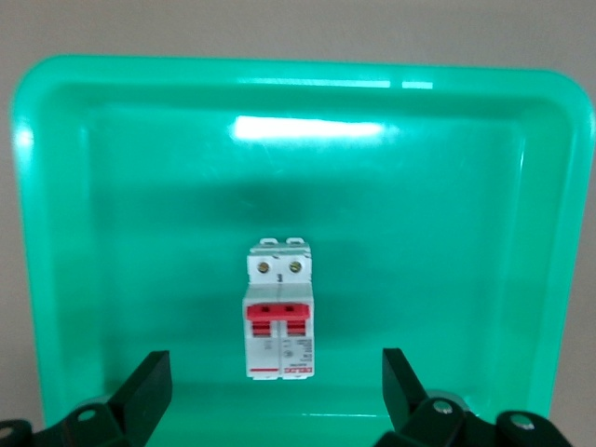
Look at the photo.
Tell me the end-effector-frame translation to the green tray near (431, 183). I need it in centimetres. right: 9.7 cm, up: 7.8 cm, forward: 8.0 cm
How far in front of the tool tip does the breaker sit along the gripper's pointing direction, ignoring sideways offset? I need it in centimetres. around 2.1 cm
Is the robot's tool lined up with the breaker, allowing 3 cm of error? yes
